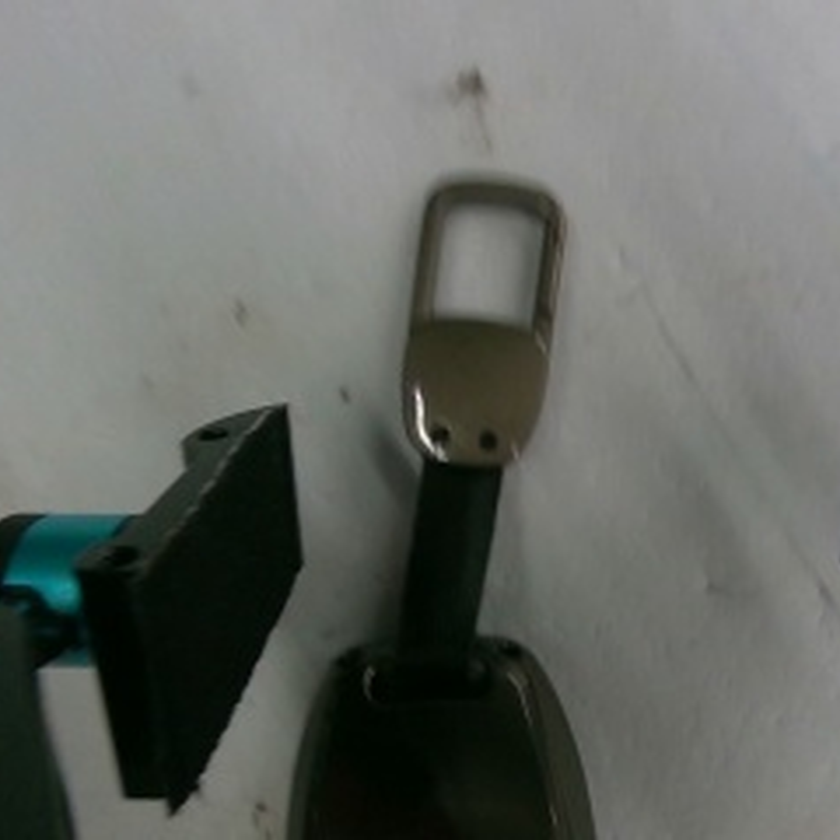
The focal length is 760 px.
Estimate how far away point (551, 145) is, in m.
0.116
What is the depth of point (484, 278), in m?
0.114
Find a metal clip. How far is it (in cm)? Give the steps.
Location: (474, 372)
Opposite edges: (464, 465), (498, 183)
Span in pixels = √((498 - 464)² + (465 - 183)²) = 284 px
Physical span ≈ 4.2 cm
Depth = focal length × physical span / span in pixels = 760 × 4.2 / 284 = 11.2 cm
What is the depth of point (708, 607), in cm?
11.3
